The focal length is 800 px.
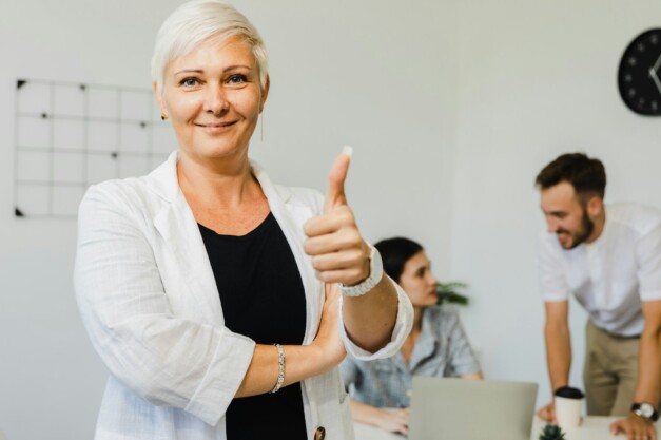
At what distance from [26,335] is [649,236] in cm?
286

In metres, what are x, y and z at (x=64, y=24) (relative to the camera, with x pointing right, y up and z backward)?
(-1.30, 0.95, -3.89)

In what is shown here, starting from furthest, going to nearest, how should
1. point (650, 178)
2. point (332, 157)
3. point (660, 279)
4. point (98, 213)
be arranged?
point (332, 157) > point (650, 178) > point (660, 279) > point (98, 213)

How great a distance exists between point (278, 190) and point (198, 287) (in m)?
0.29

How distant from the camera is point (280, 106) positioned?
4.55m

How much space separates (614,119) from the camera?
162 inches

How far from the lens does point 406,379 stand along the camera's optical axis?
3023 millimetres

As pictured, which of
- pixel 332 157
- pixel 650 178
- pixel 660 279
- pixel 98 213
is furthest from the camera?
pixel 332 157

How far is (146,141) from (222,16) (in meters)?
2.96

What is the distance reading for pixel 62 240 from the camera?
3910 mm

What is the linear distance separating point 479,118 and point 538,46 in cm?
65

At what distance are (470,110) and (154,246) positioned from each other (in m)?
4.16

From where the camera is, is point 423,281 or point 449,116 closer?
point 423,281

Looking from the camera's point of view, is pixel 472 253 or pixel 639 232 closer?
pixel 639 232

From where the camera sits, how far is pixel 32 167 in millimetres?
3857

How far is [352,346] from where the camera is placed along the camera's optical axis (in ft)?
4.02

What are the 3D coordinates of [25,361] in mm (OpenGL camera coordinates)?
(-1463, -679, -3820)

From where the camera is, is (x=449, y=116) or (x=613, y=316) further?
(x=449, y=116)

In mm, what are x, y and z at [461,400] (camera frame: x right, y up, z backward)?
(318, -438, -1935)

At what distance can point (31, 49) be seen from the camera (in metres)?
3.82

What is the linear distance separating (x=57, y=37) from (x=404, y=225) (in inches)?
92.9

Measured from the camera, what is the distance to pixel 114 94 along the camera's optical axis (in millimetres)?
4031

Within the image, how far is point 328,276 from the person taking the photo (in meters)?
1.00
